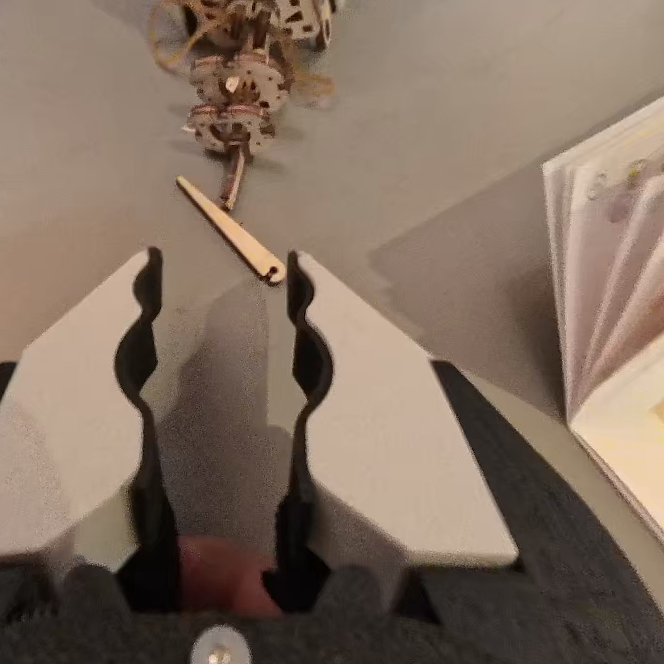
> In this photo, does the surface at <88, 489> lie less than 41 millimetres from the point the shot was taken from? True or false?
False
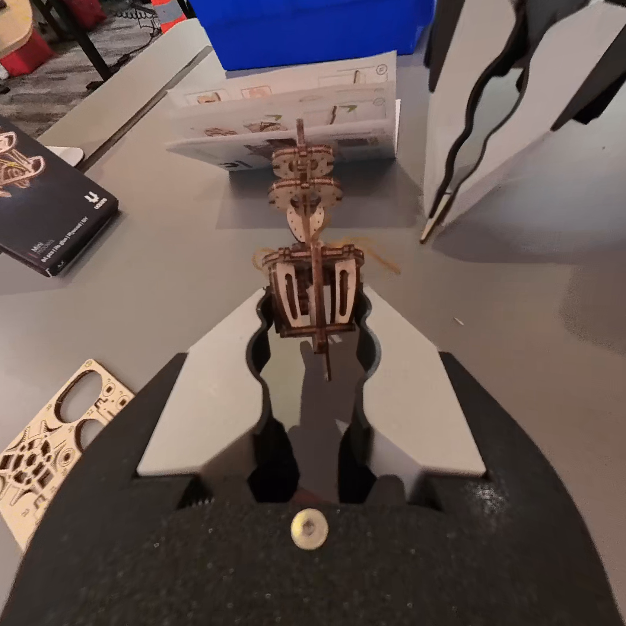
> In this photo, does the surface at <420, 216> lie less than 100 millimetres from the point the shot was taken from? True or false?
False
